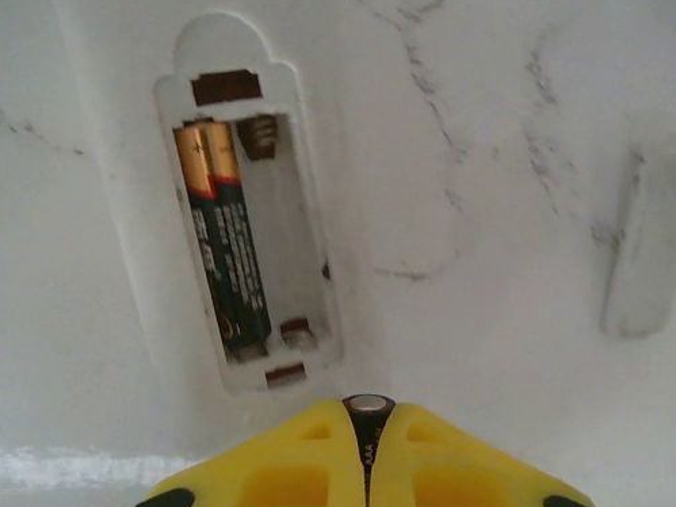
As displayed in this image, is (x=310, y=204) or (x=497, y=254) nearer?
(x=310, y=204)

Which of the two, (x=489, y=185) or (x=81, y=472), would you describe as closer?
(x=81, y=472)

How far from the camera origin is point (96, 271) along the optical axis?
11.2 cm

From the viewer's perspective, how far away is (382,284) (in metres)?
0.13

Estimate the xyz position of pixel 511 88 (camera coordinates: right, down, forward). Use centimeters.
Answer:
(4.5, -4.2, 13.6)

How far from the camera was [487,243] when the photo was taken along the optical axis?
0.14m

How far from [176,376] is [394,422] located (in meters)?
0.04

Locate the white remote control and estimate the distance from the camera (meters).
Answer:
[122, 180], 0.096 meters

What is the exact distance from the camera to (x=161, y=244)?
0.10 m

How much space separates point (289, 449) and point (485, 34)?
108 millimetres

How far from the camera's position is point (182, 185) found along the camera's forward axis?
0.316 ft

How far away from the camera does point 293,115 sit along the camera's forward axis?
0.10 meters

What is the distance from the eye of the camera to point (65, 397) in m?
0.11

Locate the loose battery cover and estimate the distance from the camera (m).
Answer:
(650, 235), 0.148 m

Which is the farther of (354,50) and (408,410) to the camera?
(354,50)

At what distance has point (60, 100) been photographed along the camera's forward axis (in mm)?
106

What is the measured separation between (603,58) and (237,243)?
113 millimetres

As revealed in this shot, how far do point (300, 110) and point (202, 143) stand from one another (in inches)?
0.74

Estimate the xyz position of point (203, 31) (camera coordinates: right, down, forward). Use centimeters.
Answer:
(-2.3, -3.8, 9.3)
